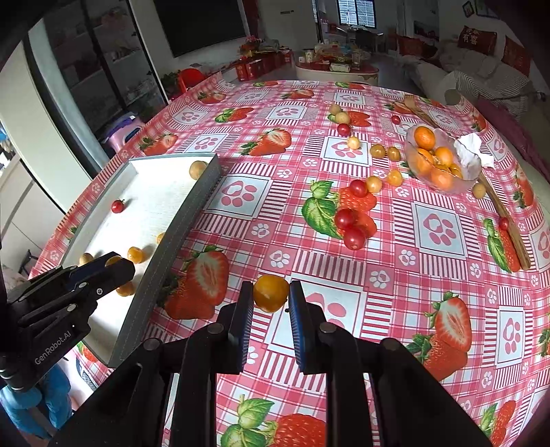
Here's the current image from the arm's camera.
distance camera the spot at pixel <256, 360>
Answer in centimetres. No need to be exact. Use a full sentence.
In this image, the depth of the spot at pixel <256, 360> is roughly 15 centimeters.
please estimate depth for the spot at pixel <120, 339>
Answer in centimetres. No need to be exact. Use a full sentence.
The range from the camera to the spot at pixel <120, 339> is 14 centimeters.
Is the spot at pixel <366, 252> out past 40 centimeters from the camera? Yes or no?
no
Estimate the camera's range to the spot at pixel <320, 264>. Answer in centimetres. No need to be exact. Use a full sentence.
From the lens, the spot at pixel <320, 264> is about 19 centimeters away.
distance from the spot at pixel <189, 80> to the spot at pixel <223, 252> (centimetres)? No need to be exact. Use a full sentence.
The segment joining the spot at pixel <189, 80> and the spot at pixel <223, 252> has a length of 221 centimeters.
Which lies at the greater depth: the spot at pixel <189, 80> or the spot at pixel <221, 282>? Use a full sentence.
Between the spot at pixel <221, 282> and the spot at pixel <189, 80>, the one that lies farther from the camera is the spot at pixel <189, 80>.
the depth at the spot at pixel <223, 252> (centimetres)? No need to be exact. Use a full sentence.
From the lens, the spot at pixel <223, 252> is about 22 centimeters away.
